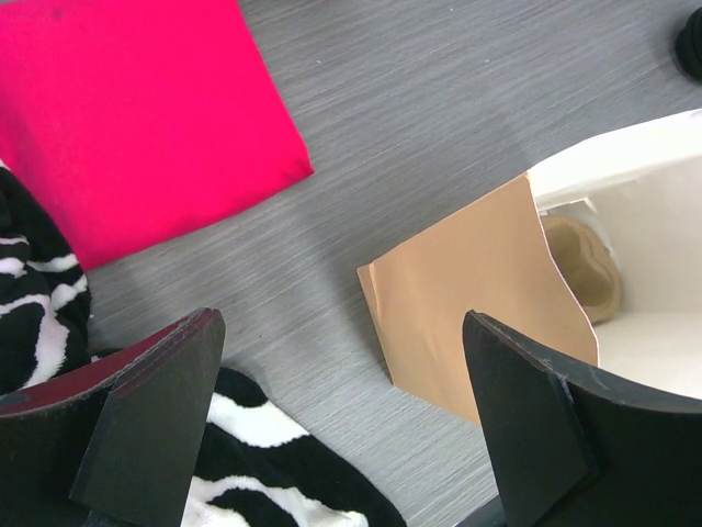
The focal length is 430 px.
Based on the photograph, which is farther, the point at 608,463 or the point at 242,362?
the point at 242,362

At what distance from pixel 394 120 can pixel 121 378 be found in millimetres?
378

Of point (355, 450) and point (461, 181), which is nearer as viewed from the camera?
point (355, 450)

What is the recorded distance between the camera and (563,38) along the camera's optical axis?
0.463 metres

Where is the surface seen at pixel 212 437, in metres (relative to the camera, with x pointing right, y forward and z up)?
(-0.099, 0.303, -0.121)

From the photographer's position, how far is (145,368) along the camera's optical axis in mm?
92

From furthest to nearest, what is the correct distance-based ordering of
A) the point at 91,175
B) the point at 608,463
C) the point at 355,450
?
the point at 355,450 > the point at 91,175 > the point at 608,463

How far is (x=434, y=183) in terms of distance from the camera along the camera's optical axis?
41.6 centimetres

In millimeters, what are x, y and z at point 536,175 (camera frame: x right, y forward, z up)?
(59, 137, 29)

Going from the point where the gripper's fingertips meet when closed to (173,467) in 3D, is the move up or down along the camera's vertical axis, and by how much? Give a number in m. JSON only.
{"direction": "down", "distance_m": 0.032}

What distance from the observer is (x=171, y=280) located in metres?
0.361

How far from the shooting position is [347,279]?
390 mm

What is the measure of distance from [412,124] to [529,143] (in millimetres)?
126

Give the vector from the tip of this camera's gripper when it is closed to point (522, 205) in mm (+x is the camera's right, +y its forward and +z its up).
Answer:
(59, -10, 38)

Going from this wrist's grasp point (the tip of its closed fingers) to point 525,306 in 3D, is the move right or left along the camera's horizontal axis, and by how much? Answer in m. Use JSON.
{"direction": "right", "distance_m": 0.068}

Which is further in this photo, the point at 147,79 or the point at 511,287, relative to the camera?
the point at 147,79

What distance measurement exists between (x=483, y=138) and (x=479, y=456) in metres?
0.306

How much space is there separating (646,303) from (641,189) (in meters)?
0.095

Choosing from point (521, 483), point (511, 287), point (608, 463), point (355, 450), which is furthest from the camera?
point (355, 450)

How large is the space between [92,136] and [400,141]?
26.5 cm

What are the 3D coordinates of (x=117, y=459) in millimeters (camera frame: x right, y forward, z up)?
(-44, 81, -37)

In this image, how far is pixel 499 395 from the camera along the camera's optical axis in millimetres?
114

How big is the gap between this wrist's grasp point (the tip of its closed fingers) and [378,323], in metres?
0.212

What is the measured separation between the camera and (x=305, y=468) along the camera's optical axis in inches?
13.81

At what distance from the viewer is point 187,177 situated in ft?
1.155

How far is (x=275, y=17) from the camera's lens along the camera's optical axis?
402mm

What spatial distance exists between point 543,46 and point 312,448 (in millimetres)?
466
